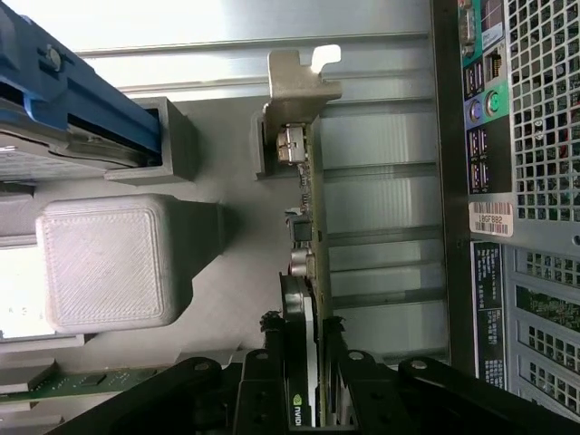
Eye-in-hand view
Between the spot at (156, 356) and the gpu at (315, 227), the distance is 140 millimeters.
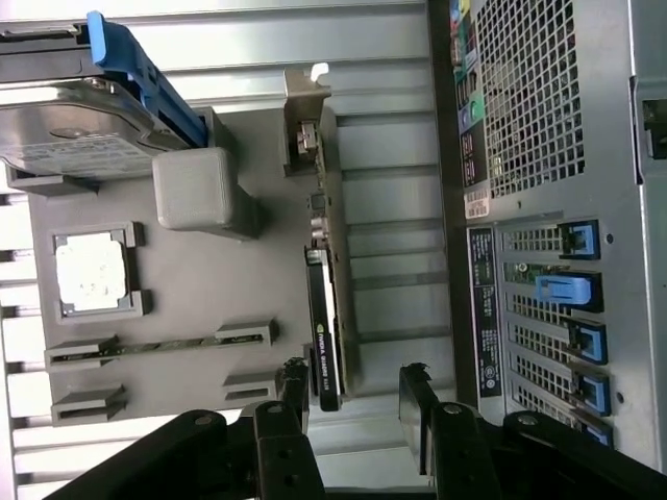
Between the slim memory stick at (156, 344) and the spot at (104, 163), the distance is 123 millimeters.
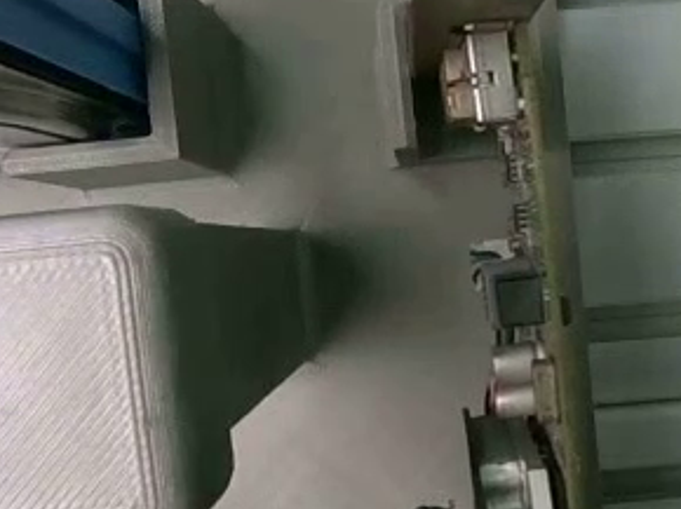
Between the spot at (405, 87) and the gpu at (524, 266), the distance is 50 millimeters.
